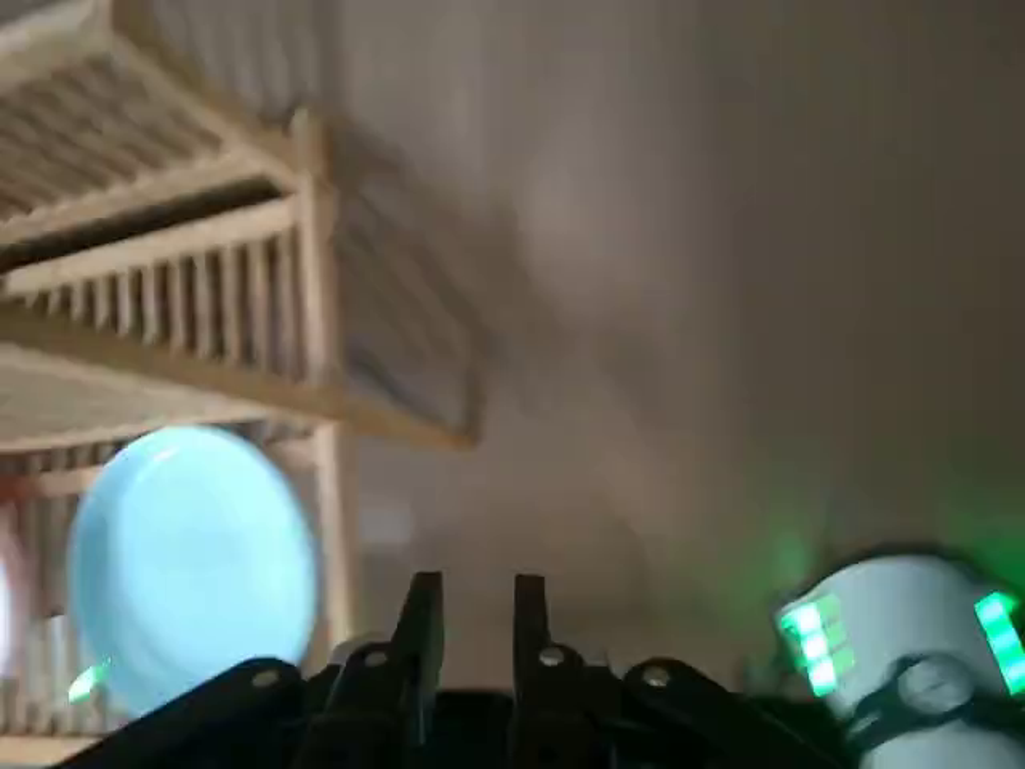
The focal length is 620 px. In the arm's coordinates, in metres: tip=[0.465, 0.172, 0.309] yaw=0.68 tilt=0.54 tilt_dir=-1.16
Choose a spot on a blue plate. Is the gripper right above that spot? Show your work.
Blue plate: pixel (194, 556)
Going straight down, the gripper lands at: (577, 191)
Offset right in the image ≈ -0.216 m
Offset up in the image ≈ -0.176 m
Image right, in the arm's axes = (cos(yaw), sin(yaw)) = (cos(0.68), sin(0.68)) = (0.778, 0.629)
Image up, in the arm's axes = (-sin(yaw), cos(yaw)) = (-0.629, 0.778)
Move = offset right × image right + offset up × image up = -0.216 × (0.778, 0.629) + (-0.176) × (-0.629, 0.778) = (-0.057, -0.273) m
Goal = tip + move = (0.465, 0.172) + (-0.057, -0.273) = (0.408, -0.101) m
Distance to move = √((-0.057)² + (-0.273)²) = 0.279 m
Lined up (within 0.02 m)? 0.279 ≥ 0.02, so no
